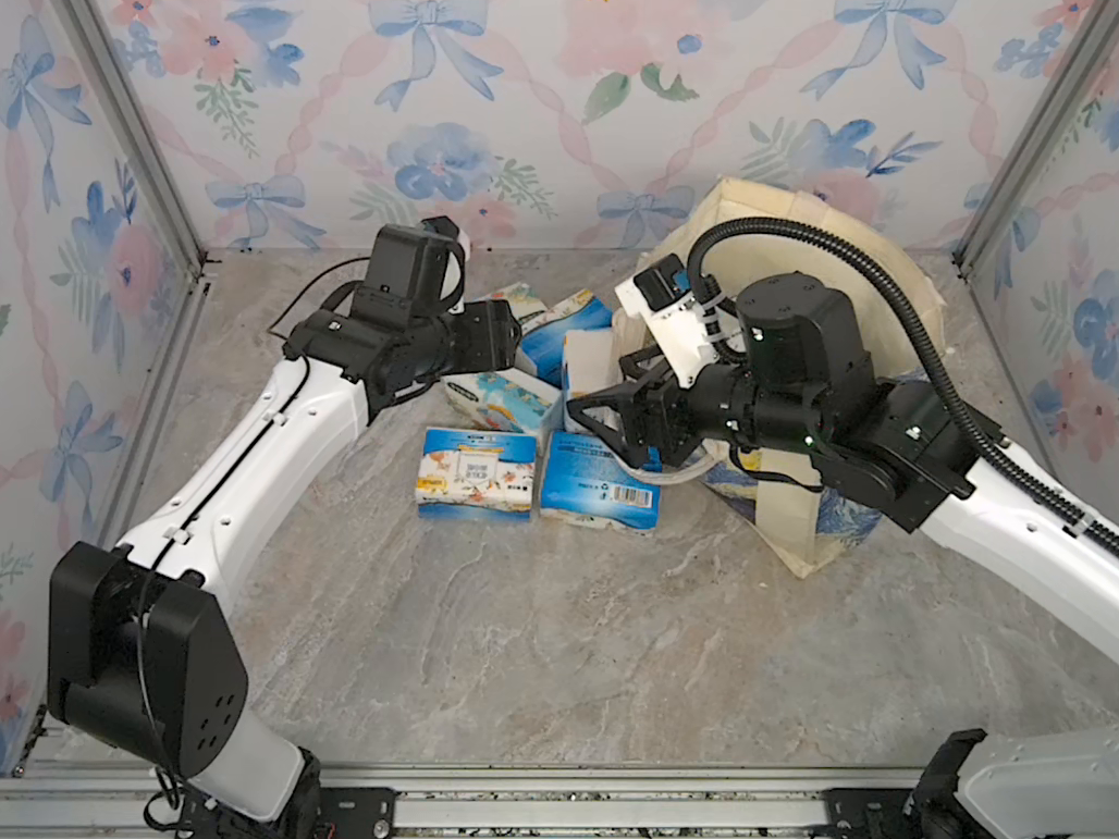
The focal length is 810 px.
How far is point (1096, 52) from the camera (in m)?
0.973
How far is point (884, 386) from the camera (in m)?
0.547
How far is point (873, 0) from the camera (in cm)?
97.0
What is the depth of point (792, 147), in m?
1.131
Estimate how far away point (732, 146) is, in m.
1.127
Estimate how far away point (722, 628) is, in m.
0.884
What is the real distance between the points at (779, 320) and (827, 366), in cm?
4.0
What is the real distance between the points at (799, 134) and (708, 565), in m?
0.594
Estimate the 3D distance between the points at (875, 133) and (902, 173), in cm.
9.1
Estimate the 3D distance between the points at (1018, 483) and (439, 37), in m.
0.811
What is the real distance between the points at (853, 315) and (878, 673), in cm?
53.1
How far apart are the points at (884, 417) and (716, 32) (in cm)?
65.8
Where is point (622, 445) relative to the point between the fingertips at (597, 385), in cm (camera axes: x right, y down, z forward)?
1.3, 4.1, -7.4
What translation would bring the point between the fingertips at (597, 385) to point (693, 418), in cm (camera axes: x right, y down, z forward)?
6.5, 1.9, -8.6
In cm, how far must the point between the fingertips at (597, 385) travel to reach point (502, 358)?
11.1
